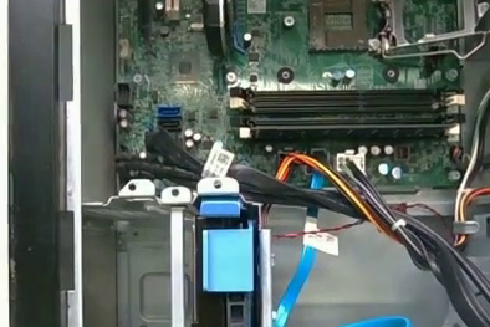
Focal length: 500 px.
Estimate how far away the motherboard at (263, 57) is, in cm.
35.1
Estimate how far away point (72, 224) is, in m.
0.198
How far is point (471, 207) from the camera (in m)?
0.324
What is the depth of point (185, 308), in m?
0.213
